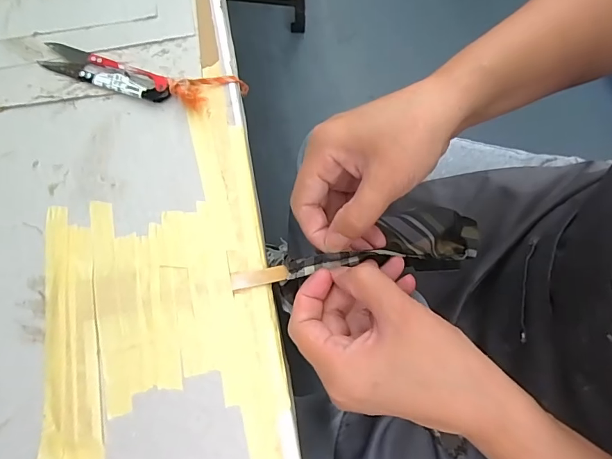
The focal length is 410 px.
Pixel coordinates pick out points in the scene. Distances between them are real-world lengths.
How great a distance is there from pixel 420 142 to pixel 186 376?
18.8cm

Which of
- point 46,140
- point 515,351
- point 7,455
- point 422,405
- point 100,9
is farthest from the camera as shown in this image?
point 515,351

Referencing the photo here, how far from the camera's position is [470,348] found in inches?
8.30

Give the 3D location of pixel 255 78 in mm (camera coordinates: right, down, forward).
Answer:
(-128, -380, 1040)

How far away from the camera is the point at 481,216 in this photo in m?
0.450

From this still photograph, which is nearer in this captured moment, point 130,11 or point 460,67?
point 460,67

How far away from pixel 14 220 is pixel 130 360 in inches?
4.89

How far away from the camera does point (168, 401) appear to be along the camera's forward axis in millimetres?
236

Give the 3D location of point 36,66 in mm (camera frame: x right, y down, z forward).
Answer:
(-201, -122, 309)

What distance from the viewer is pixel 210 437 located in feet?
0.752

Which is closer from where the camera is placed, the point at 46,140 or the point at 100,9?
the point at 46,140

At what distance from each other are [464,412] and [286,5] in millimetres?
1181

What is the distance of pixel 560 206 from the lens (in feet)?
1.276

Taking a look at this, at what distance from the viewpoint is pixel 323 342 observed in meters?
0.223

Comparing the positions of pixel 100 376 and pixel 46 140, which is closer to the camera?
pixel 100 376

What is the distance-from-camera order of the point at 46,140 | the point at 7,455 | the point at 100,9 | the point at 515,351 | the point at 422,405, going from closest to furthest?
the point at 422,405 → the point at 7,455 → the point at 46,140 → the point at 100,9 → the point at 515,351

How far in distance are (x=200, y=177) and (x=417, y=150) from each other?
0.143 meters

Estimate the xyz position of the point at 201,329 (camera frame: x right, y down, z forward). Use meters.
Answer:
(-0.062, 0.060, 0.248)

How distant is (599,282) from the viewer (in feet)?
0.797

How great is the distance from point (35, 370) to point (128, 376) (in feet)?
0.183

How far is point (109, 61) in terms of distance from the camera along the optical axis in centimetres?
30.5

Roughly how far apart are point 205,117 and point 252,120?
0.709 metres

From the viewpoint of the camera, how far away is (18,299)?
25.6 centimetres
